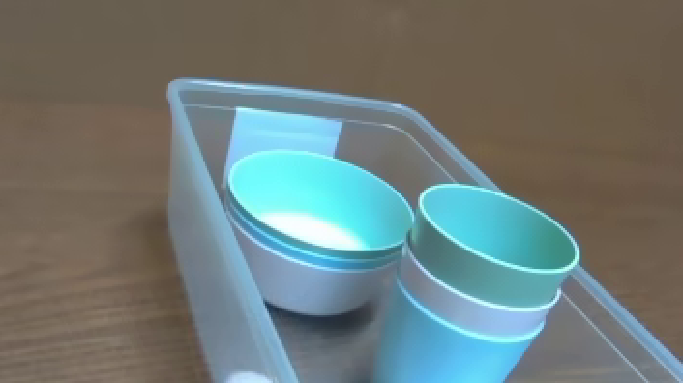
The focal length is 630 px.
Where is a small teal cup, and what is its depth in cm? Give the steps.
Position in the image: (444, 366)
Opposite edges: (380, 343), (504, 380)
Span in pixels = √((504 − 380)² + (380 − 343)²) = 129 px
Physical span ≈ 6.2 cm
Distance from the camera = focal length × physical span ÷ span in pixels = 630 × 6.2 ÷ 129 = 30.3 cm
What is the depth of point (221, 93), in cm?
41.2
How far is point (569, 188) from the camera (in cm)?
69.7
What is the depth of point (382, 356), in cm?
32.4
